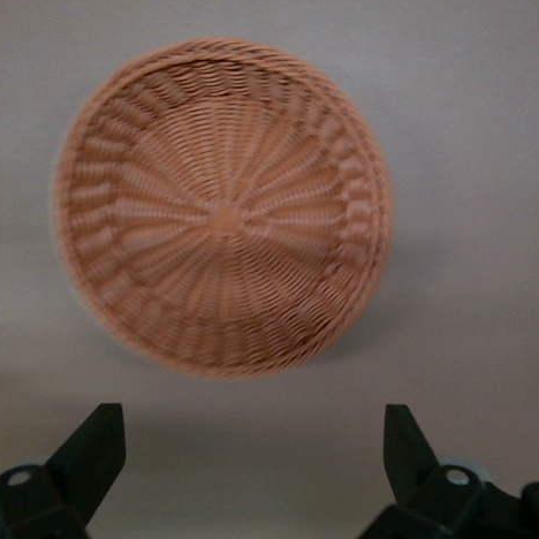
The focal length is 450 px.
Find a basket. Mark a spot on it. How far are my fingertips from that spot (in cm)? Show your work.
Where the fingertips would meet: pixel (257, 411), depth ~ 16.3 cm
Basket: pixel (225, 211), depth ~ 42.3 cm
Forward = object depth - fingertip depth = 42.3 - 16.3 = 26.0 cm
Right of the fingertips ~ -5.0 cm
Down from the fingertips ~ -10.6 cm
Total distance = sqrt(forward**2 + right**2 + down**2) = sqrt(26.0**2 + (-5.0)**2 + (-10.6)**2) = 28.5 cm
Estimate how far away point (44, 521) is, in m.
0.085
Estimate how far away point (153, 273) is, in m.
0.439
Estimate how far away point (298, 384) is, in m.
0.479
